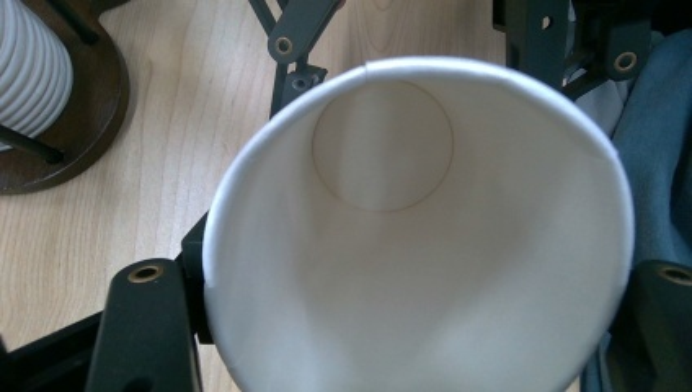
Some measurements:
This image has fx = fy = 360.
point x=421, y=265 z-depth: 11.6 centimetres.
camera-to-point x=585, y=106 distance: 22.7 centimetres.
point x=2, y=244 camera depth: 17.0 centimetres.
point x=44, y=155 depth: 16.0 centimetres.
point x=647, y=26 z distance from camera: 9.2 centimetres.
point x=589, y=49-to-point x=400, y=221 depth gap: 4.8 centimetres.
